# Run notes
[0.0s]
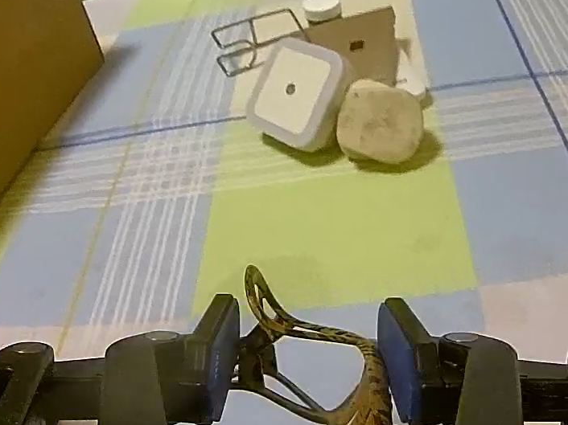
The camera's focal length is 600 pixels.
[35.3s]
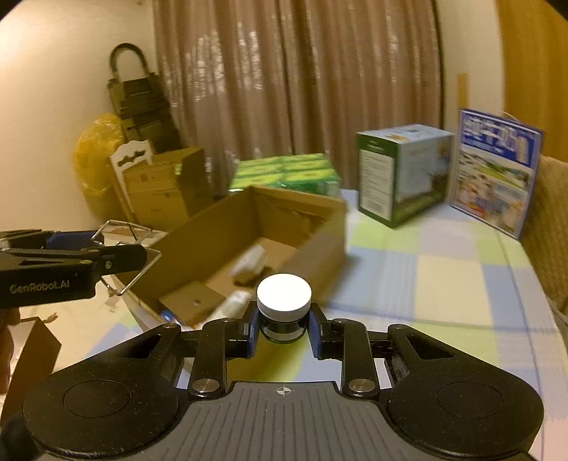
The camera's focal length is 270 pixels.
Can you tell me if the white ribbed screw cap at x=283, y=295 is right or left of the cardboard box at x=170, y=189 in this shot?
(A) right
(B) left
A
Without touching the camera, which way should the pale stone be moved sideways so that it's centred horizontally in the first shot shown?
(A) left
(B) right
A
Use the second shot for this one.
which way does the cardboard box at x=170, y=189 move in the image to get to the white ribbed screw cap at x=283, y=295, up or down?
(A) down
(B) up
A
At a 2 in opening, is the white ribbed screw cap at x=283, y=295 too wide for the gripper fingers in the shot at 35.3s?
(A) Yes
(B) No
B
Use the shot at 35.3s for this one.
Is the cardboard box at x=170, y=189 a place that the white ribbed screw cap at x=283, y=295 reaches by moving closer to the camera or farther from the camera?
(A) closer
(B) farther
B
